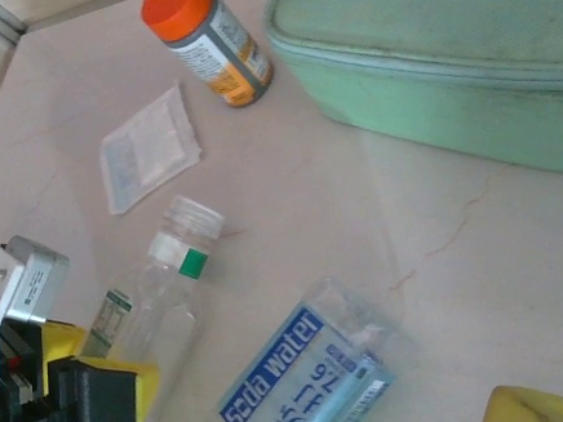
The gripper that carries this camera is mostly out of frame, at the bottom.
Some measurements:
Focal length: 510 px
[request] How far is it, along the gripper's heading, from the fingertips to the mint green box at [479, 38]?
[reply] Close to 17.5cm.
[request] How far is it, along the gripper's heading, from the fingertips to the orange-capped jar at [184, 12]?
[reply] Close to 30.0cm.
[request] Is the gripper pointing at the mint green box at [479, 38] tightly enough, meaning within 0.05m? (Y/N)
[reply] N.
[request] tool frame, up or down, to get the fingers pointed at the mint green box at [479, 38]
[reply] Move the gripper up.
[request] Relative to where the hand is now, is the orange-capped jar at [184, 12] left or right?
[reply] That's left.
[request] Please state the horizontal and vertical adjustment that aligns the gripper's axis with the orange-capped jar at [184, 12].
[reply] Move 3.3cm to the left and 4.9cm up.
